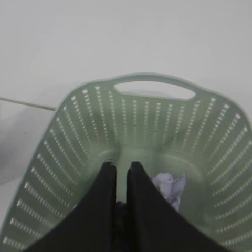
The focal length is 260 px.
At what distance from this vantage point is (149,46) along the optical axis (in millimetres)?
376

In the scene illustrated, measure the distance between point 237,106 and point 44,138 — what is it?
14.7 centimetres

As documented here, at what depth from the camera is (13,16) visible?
43.1cm

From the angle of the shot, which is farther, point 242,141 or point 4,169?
point 4,169

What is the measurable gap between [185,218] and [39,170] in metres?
0.136

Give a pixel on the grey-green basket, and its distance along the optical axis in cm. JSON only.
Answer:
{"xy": [85, 121], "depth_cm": 23.7}

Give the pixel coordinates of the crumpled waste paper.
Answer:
(169, 187)

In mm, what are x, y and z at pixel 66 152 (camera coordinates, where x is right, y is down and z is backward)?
(-51, 23, -225)

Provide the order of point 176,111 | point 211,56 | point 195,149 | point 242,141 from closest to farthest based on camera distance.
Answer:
point 242,141 → point 176,111 → point 195,149 → point 211,56

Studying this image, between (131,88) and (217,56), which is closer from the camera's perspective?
(131,88)

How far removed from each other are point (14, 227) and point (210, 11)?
1.347 feet

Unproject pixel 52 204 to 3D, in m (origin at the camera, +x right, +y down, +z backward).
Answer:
(-0.059, 0.064, -0.212)

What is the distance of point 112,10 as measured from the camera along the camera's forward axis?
43.0cm

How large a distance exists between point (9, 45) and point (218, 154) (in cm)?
33.8

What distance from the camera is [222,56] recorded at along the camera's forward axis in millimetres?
358

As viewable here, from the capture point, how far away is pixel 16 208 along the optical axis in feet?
0.543

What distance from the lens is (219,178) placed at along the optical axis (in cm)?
23.2

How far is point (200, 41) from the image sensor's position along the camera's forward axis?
1.237ft

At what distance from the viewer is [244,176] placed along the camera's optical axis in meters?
0.192
